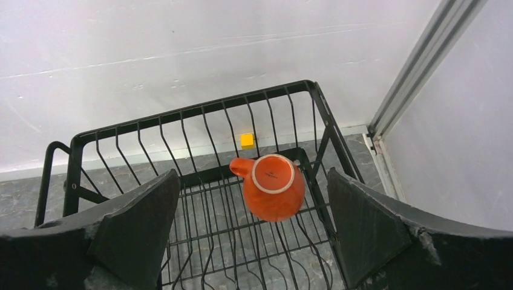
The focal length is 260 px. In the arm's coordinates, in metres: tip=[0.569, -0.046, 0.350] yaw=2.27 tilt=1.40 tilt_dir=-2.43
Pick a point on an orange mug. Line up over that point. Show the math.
Orange mug: pixel (273, 185)
Spot straight below the gripper: (268, 250)
Error right in the image ≈ 0.011 m
Error up in the image ≈ 0.024 m
Image right, in the arm's axes = (cos(yaw), sin(yaw)) = (cos(2.27), sin(2.27)) = (-0.644, 0.765)
Image up, in the arm's axes = (-sin(yaw), cos(yaw)) = (-0.765, -0.644)
Move = error right * image right + error up * image up = 0.011 * (-0.644, 0.765) + 0.024 * (-0.765, -0.644) = (-0.025, -0.007) m
New position = tip + move = (0.569, -0.046) + (-0.025, -0.007) = (0.544, -0.053) m
Distance to move = sqrt((-0.025)^2 + (-0.007)^2) = 0.026 m
Lined up before the move (within 0.02 m)? 0.026 >= 0.02, so no
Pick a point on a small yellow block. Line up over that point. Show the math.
Small yellow block: pixel (246, 137)
Spot straight below the gripper: (268, 250)
Error right in the image ≈ -0.039 m
Error up in the image ≈ 0.218 m
Image right, in the arm's axes = (cos(yaw), sin(yaw)) = (cos(2.27), sin(2.27)) = (-0.644, 0.765)
Image up, in the arm's axes = (-sin(yaw), cos(yaw)) = (-0.765, -0.644)
Move = error right * image right + error up * image up = -0.039 * (-0.644, 0.765) + 0.218 * (-0.765, -0.644) = (-0.142, -0.170) m
New position = tip + move = (0.569, -0.046) + (-0.142, -0.170) = (0.427, -0.216) m
Distance to move = sqrt((-0.142)^2 + (-0.170)^2) = 0.222 m
Lined up before the move (within 0.02 m)? 0.222 >= 0.02, so no
